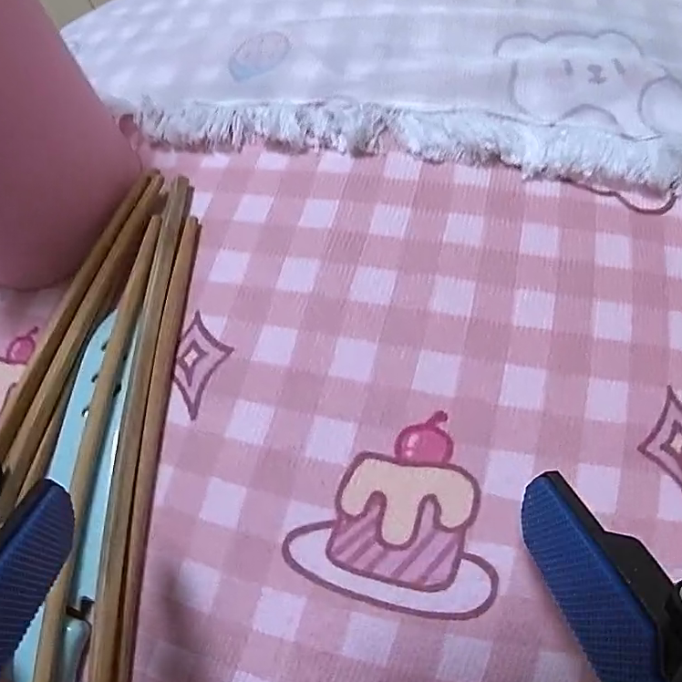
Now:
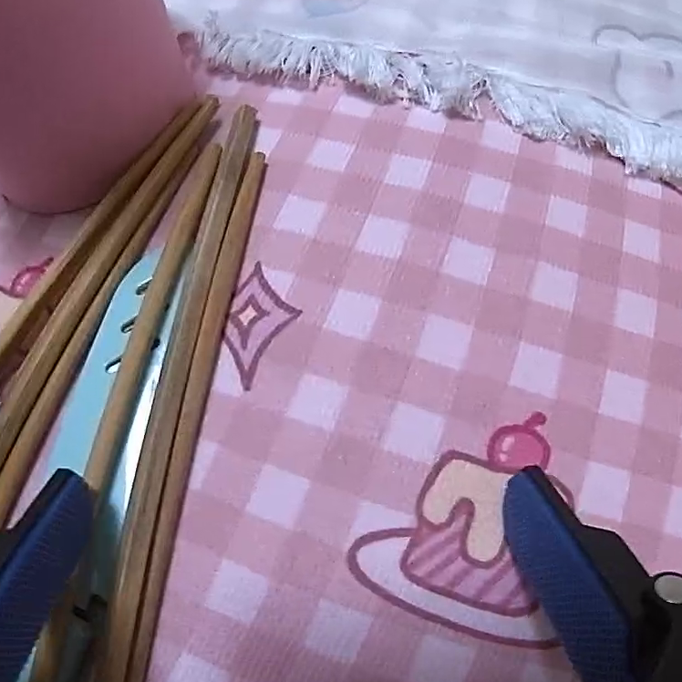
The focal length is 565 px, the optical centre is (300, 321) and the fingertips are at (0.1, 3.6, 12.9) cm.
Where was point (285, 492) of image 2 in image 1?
[228, 500]
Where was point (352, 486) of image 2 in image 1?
[281, 489]
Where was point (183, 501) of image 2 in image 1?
[150, 516]
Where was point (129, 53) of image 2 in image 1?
[73, 147]
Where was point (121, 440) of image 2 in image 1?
[95, 473]
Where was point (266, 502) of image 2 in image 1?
[214, 510]
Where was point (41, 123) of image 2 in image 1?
[9, 217]
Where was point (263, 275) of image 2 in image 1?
[201, 322]
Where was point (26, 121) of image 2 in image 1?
out of view
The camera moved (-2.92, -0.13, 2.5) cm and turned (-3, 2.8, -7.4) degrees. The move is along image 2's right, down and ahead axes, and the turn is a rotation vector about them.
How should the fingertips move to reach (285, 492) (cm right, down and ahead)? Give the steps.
Match in image 1: (228, 500)
Lens distortion: small
Without the rotation = (228, 500) rotated by (3, -2.8, 7.4) degrees = (181, 457)
Shift in x = 181 − 285 = -104 px
Pixels from centre = 181 − 300 = -119 px
Depth = (focal length × move right − pixels from centre × move ahead) / shift = (565 × (-2.92) − (-119) × 2.5) / (-104) = (-1649.8 − (-297.5)) / (-104) = -1352.3 / (-104) = 13.0 cm
Right of the camera ≈ -0.3 cm
Down from the camera ≈ 4.1 cm
Offset = (right, down, depth) − fingertips = (-0.3, 4.1, 13.0) − (0.1, 3.6, 12.9) = (-0.4, 0.5, 0.1) cm
If I closed now, would that point be between the fingertips? yes
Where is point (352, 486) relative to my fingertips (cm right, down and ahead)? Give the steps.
Match in image 1: (281, 489)
Lens distortion: small
Without the rotation = (281, 489) rotated by (3, -2.8, 7.4) degrees = (234, 452)
Shift in x = 234 − 352 = -118 px
Pixels from centre = 234 − 300 = -66 px
Depth = (focal length × move right − pixels from centre × move ahead) / shift = (565 × (-2.92) − (-66) × 2.5) / (-118) = (-1649.8 − (-165)) / (-118) = -1484.8 / (-118) = 12.6 cm
Right of the camera ≈ 1.2 cm
Down from the camera ≈ 3.8 cm
Offset = (right, down, depth) − fingertips = (1.2, 3.8, 12.6) − (0.1, 3.6, 12.9) = (1.1, 0.2, -0.3) cm
If I closed now, would that point be between the fingertips? yes
